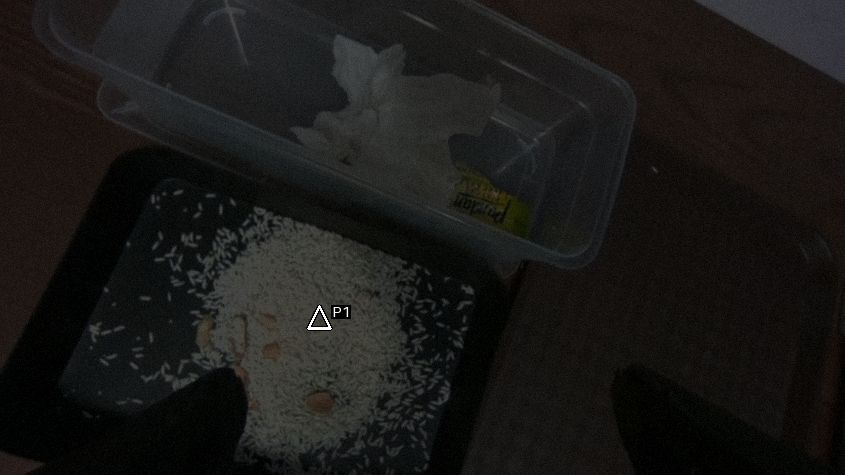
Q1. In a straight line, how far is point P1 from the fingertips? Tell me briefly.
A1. Looks like 22.7 cm.

